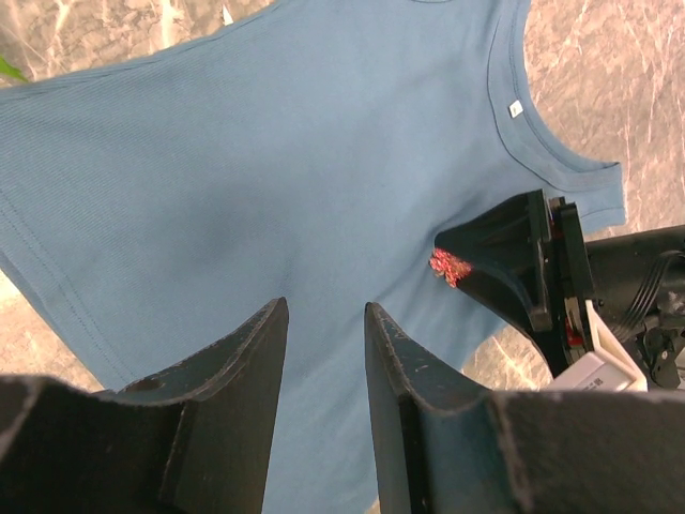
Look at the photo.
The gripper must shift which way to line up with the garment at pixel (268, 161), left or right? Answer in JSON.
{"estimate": "left"}
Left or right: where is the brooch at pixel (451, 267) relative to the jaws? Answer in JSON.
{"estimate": "right"}
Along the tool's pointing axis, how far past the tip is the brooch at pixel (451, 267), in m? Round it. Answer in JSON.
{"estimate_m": 0.14}
